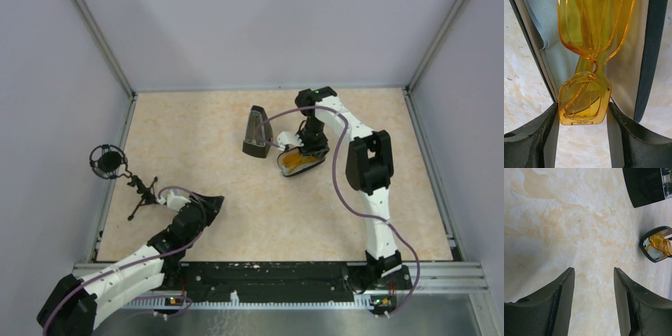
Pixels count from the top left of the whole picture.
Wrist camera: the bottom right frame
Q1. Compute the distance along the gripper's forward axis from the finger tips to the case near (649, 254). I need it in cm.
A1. 15 cm

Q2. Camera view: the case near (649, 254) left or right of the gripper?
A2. right

